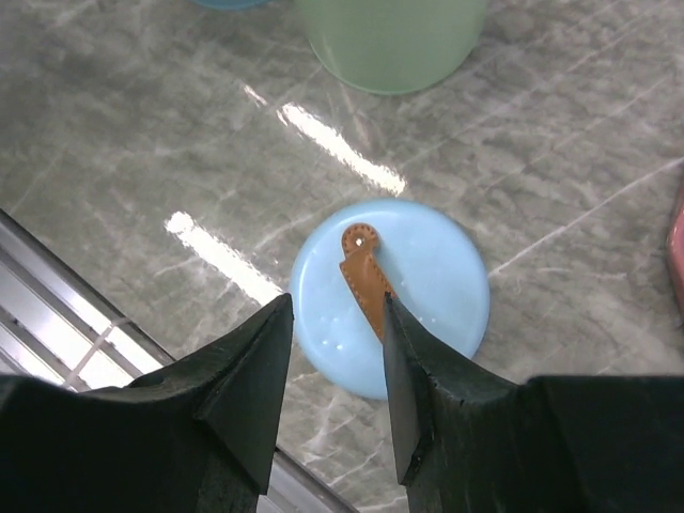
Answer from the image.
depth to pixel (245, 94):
25.5 cm
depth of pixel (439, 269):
21.3 cm
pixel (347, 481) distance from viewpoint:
23.6 cm
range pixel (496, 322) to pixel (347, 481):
12.3 cm
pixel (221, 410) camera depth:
7.3 cm
